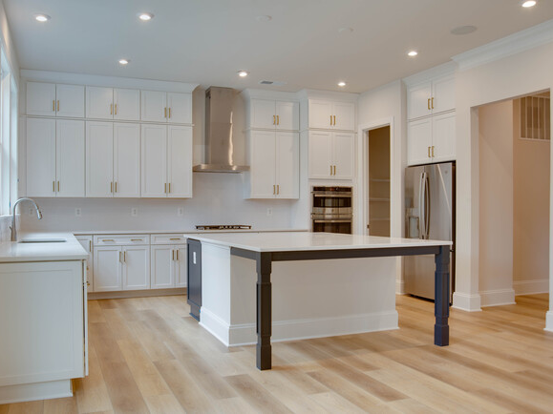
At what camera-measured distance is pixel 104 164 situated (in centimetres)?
602

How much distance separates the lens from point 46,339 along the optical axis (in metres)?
2.74

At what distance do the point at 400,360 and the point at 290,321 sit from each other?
0.95m

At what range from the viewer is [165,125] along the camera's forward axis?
6289 mm

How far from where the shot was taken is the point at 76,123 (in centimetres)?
590

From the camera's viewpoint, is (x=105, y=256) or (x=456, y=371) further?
(x=105, y=256)

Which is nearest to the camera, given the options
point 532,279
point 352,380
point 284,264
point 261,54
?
point 352,380

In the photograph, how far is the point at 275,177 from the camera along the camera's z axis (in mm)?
6862

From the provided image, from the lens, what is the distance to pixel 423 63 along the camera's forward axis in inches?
218

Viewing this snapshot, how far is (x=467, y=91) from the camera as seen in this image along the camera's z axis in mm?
5257

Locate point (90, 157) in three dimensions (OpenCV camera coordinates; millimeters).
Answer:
(-2321, -613, 5959)

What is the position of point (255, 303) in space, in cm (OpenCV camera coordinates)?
(-17, 79, 395)

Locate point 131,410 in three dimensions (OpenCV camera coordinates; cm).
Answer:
(-78, 110, 258)

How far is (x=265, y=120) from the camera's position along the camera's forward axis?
22.3 ft

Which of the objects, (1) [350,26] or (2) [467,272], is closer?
(1) [350,26]

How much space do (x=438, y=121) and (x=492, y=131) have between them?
1.91ft

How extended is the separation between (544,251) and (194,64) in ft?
16.6

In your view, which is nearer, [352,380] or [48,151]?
[352,380]

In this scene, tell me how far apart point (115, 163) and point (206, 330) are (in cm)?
282

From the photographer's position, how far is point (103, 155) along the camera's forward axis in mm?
6014

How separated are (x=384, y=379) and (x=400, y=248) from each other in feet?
3.47

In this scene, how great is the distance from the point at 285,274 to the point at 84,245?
9.46 feet

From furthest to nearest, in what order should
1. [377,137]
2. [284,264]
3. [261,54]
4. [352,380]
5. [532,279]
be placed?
1. [377,137]
2. [532,279]
3. [261,54]
4. [284,264]
5. [352,380]
